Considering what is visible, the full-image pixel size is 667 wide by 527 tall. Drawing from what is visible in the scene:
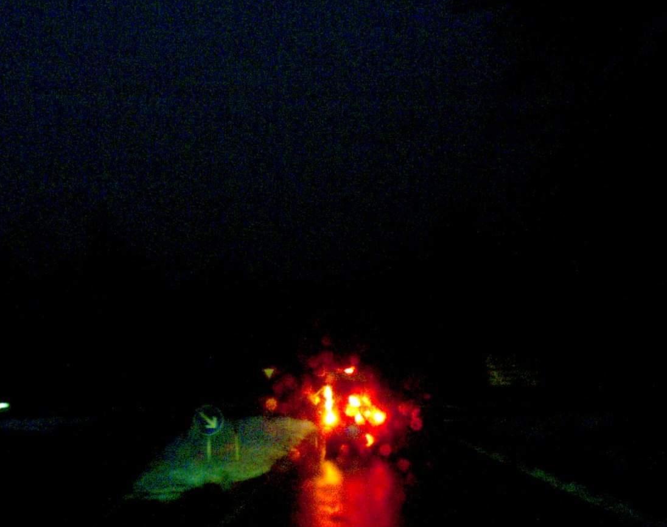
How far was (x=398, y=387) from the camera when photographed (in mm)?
68617

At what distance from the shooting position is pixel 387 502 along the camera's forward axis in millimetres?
8129

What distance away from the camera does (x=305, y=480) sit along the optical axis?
10166 mm

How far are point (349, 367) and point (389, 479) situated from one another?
17686 mm

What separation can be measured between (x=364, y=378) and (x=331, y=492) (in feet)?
61.9

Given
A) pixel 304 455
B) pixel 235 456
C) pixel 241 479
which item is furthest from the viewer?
pixel 304 455

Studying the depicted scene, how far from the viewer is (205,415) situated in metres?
11.6

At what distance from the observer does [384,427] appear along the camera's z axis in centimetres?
1532

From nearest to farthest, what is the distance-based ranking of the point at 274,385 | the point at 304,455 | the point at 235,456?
the point at 235,456
the point at 304,455
the point at 274,385

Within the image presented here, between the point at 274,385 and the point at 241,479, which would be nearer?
the point at 241,479

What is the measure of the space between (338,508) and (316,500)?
2.26 feet

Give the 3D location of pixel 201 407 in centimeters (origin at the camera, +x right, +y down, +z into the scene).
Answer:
(-268, 280, 1164)

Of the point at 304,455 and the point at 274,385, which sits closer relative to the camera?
the point at 304,455

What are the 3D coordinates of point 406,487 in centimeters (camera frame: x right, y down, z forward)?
(123, 366, 941)

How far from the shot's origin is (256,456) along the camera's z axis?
12.8 metres

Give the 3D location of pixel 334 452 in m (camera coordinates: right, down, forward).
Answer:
(0.02, 4.90, 15.20)

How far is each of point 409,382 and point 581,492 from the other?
2420 inches

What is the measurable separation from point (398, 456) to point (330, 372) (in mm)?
13254

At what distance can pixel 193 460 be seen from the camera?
1156 centimetres

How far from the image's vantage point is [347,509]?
7516 millimetres

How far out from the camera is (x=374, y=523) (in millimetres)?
6679

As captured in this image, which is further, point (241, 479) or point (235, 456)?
point (235, 456)

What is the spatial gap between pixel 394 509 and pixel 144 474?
18.3 ft
